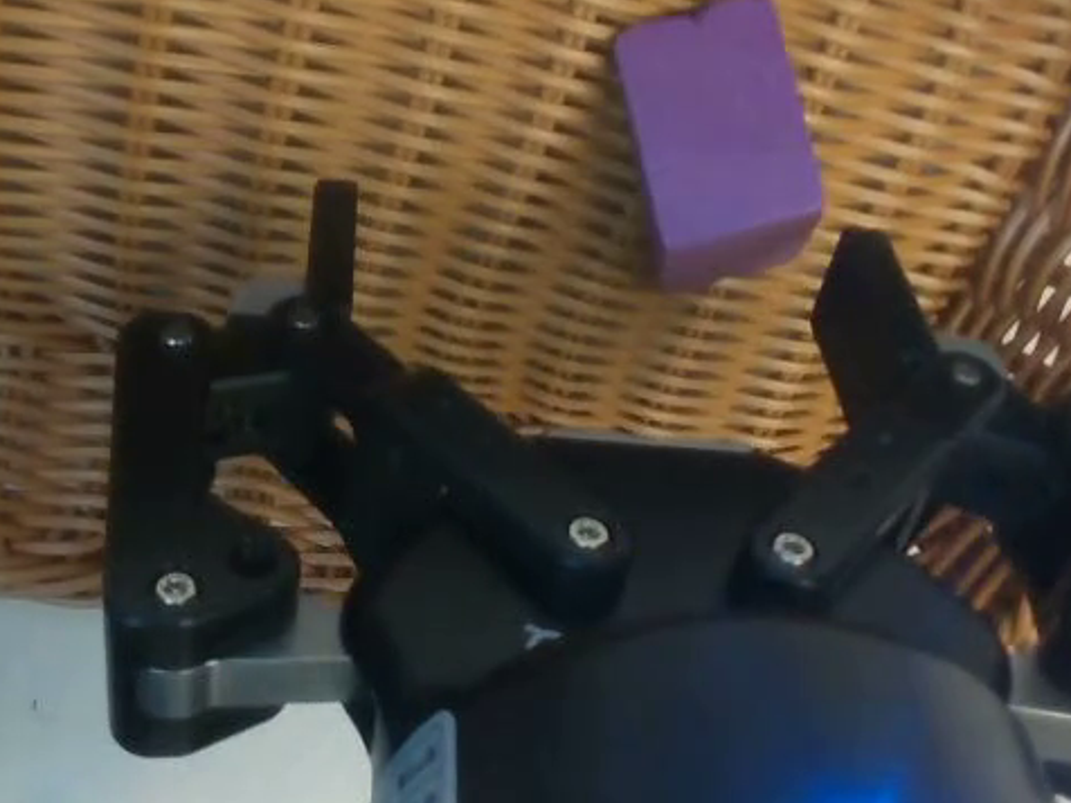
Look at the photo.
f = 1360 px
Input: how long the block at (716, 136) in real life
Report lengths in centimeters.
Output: around 5.3 centimeters
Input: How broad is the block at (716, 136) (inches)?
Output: around 1.2 inches
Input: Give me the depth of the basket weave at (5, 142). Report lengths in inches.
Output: around 10.4 inches
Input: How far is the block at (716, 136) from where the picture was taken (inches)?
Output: around 9.8 inches
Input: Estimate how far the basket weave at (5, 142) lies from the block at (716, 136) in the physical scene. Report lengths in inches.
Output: around 5.3 inches
